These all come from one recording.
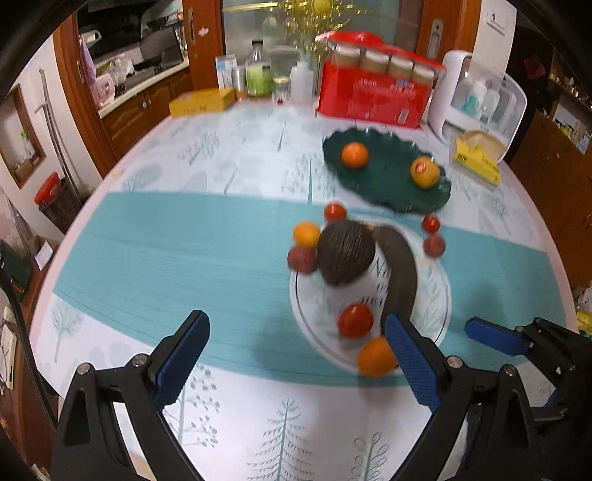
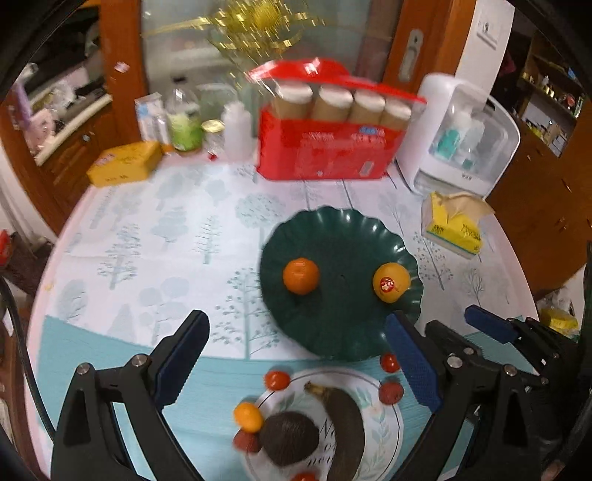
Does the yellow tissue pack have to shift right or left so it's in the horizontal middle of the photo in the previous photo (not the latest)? left
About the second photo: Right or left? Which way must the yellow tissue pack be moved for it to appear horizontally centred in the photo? right
